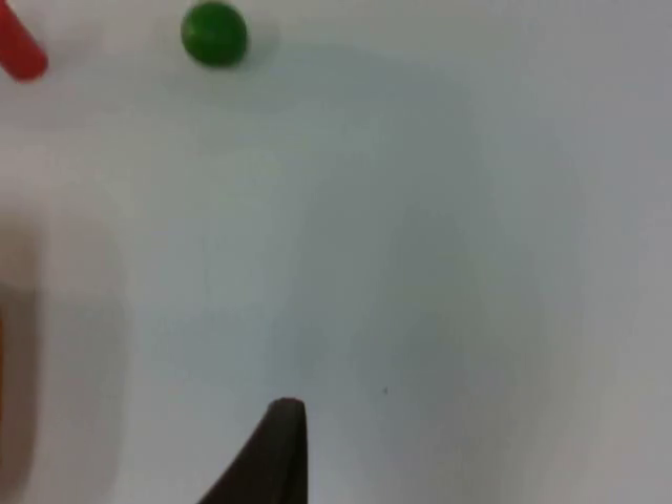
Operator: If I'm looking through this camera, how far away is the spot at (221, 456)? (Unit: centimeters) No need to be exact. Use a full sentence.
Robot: Relative to the camera, the spot at (221, 456) sits at a depth of 36 centimetres.
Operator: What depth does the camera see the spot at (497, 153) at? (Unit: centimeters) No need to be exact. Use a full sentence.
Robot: By my estimate, the spot at (497, 153) is 42 centimetres from the camera.
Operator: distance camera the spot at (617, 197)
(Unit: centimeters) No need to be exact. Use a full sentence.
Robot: The z-distance from the camera to the spot at (617, 197) is 41 centimetres.
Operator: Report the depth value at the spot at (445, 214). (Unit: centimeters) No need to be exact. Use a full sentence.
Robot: The camera is separated from the spot at (445, 214) by 41 centimetres.
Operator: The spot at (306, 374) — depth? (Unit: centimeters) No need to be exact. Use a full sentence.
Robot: The photo places the spot at (306, 374) at a depth of 37 centimetres.
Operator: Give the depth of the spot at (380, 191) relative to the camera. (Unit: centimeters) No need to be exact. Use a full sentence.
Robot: The range from the camera to the spot at (380, 191) is 42 centimetres.
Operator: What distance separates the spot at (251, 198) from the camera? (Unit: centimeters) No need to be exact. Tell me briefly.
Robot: The spot at (251, 198) is at a depth of 41 centimetres.
